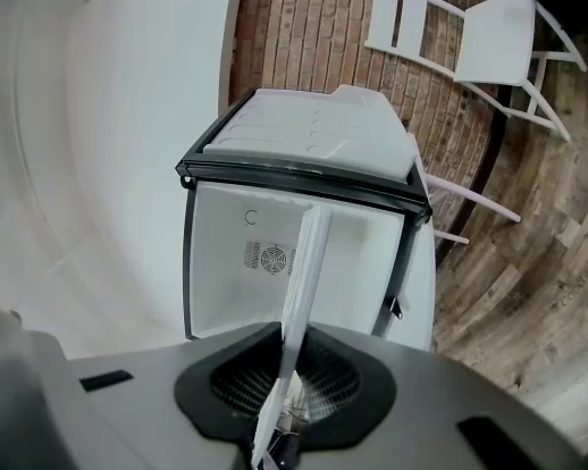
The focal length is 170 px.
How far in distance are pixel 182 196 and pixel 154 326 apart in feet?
8.31

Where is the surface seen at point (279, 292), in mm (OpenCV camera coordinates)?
(-45, 186, 536)

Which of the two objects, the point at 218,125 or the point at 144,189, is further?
the point at 144,189

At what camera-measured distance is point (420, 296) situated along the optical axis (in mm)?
260

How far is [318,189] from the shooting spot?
0.877 feet

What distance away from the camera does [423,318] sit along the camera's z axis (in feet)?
0.78

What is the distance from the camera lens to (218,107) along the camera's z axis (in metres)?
0.59

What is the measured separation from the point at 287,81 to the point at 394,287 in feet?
2.84

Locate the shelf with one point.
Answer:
(305,279)

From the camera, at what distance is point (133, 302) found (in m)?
1.76

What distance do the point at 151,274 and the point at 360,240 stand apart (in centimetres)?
183.7

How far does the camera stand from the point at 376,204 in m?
0.30

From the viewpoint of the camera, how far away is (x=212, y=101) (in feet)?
1.91

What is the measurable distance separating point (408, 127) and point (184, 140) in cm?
105.4

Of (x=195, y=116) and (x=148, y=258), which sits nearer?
(x=195, y=116)

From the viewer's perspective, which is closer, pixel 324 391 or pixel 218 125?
pixel 324 391

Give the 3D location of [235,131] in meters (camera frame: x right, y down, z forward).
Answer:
(-0.124, -0.224, 0.325)

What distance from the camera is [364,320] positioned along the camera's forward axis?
1.111ft
